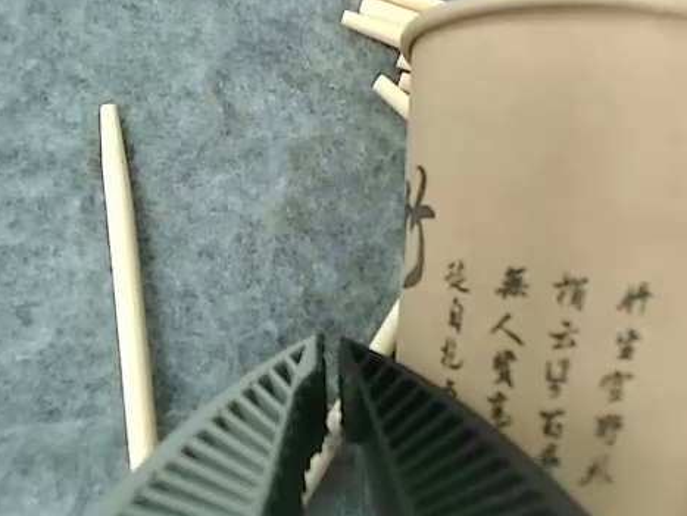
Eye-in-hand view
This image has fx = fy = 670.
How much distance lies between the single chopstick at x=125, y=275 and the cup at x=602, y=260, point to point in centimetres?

10.9

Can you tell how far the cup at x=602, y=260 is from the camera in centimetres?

10.5

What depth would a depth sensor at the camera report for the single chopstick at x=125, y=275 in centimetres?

16.3

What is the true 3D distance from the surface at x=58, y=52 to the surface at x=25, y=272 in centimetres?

5.5

